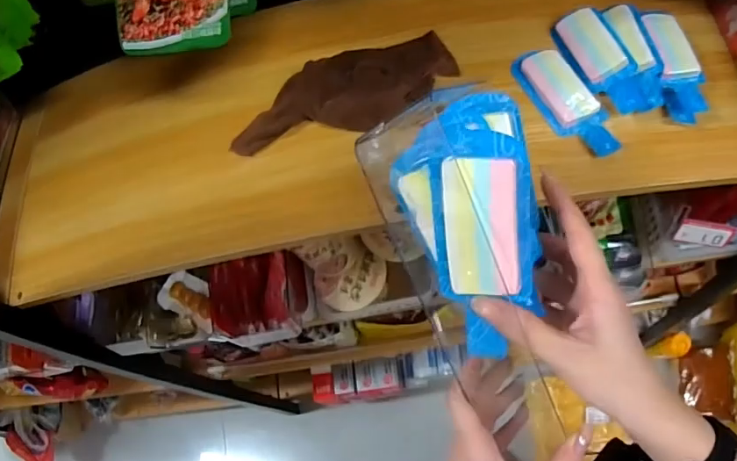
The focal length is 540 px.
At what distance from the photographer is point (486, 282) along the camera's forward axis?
28.7cm

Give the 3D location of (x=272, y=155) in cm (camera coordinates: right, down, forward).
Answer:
(-8.9, -6.9, 48.7)

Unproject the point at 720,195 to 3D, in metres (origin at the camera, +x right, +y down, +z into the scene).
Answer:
(0.379, -0.049, 0.500)

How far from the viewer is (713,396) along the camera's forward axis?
1.077 metres

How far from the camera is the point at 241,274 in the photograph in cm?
57.5

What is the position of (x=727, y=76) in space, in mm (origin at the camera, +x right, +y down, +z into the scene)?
(345, -169, 438)

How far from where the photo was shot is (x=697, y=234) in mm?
506

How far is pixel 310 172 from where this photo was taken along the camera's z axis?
0.472 m

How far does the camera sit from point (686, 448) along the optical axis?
25.1cm

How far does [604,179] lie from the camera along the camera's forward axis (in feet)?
1.399

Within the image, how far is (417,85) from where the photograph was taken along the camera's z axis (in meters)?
0.468

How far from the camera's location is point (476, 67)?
0.485 m
